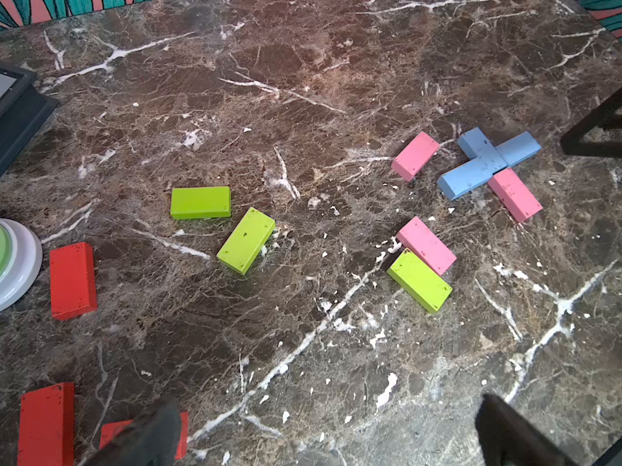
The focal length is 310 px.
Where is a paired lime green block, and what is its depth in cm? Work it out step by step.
Location: (202, 202)
Edge pixels: (171, 204), (230, 202)
Apparent size = sqrt((230 - 171)^2 + (204 - 202)^2) = 59 px
True size ≈ 5.9 cm
Distance from the camera = focal length * true size / apparent size = 310 * 5.9 / 59 = 31.0 cm
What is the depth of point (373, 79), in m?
0.431
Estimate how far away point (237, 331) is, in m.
0.290
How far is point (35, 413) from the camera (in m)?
0.238
